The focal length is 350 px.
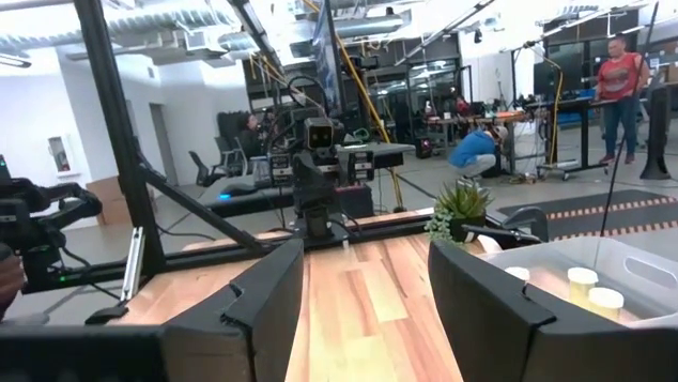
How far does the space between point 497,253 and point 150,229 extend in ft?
2.154

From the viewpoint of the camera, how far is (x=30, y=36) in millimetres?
3991

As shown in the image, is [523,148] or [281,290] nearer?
[281,290]

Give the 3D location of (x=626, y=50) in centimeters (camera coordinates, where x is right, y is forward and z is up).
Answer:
(326.8, 392.6, 159.5)

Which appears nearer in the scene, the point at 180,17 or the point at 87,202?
the point at 87,202

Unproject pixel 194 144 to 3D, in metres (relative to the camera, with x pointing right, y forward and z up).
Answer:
(-2.139, 5.107, 0.678)

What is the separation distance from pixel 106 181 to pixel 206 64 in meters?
2.144

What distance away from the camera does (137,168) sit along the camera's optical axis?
689mm

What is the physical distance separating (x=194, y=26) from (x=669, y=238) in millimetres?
5421

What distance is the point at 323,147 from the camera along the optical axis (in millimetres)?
608

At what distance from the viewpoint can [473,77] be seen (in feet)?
17.088

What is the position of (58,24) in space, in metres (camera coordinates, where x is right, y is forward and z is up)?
(-3.280, 4.027, 1.949)

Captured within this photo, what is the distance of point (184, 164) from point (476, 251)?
5.194m

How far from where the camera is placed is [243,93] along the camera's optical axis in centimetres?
510.4

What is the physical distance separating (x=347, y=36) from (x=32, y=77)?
4.069 meters

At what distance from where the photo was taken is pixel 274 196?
3.717 ft

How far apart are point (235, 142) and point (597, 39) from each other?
4789mm

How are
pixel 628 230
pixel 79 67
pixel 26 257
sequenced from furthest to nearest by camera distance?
1. pixel 79 67
2. pixel 628 230
3. pixel 26 257

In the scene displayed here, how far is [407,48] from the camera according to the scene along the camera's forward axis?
17.224ft

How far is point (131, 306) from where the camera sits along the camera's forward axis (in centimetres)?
59.5

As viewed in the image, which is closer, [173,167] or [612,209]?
[612,209]

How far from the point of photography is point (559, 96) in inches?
167.41

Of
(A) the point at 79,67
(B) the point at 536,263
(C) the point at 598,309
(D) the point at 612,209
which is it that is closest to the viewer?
(C) the point at 598,309
